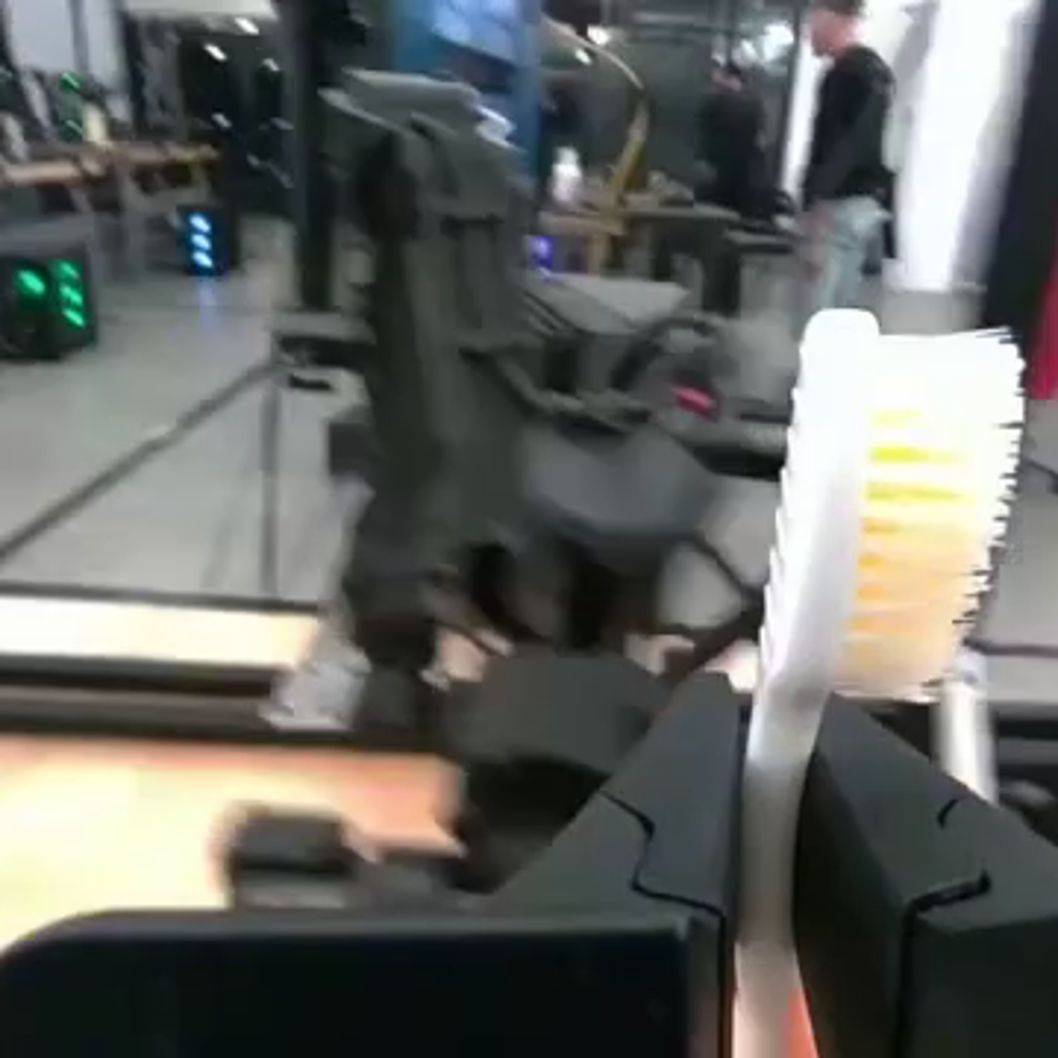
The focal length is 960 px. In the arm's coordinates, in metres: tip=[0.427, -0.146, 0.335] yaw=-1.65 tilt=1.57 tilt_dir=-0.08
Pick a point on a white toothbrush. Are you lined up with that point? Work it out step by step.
White toothbrush: at (883, 504)
Spot straight below the gripper: below the picture
Offset right in the picture ≈ 0.006 m
Offset up in the picture ≈ -0.019 m, after correcting for the viewing angle (in raw pixels, the point is above the landing spot)
Picture right, in the arm's axes = (cos(yaw), sin(yaw)) = (cos(-1.65), sin(-1.65)) = (-0.079, -0.997)
Picture up, in the arm's axes = (-sin(yaw), cos(yaw)) = (0.997, -0.079)
Move = offset right × picture right + offset up × picture up = 0.006 × (-0.079, -0.997) + (-0.019) × (0.997, -0.079) = (-0.019, -0.004) m
Goal = tip + move = (0.427, -0.146) + (-0.019, -0.004) = (0.408, -0.150) m
Length of the move = √((-0.019)² + (-0.004)²) = 0.019 m
Lined up (within 0.02 m)? 0.019 < 0.02, so yes
